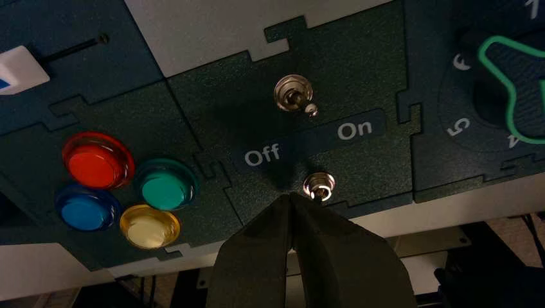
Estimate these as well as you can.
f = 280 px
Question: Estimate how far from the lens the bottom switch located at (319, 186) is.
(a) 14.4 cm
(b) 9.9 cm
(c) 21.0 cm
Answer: (a)

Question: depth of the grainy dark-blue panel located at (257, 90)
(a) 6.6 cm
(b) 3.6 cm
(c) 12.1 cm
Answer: (c)

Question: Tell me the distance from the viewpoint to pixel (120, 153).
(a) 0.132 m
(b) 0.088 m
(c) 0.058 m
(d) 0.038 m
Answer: (a)

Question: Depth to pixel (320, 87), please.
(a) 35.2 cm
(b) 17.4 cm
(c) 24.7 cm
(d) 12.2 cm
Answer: (d)

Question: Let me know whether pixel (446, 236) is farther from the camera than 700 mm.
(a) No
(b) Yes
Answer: (a)

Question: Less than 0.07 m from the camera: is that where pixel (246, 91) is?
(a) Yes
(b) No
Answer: (b)

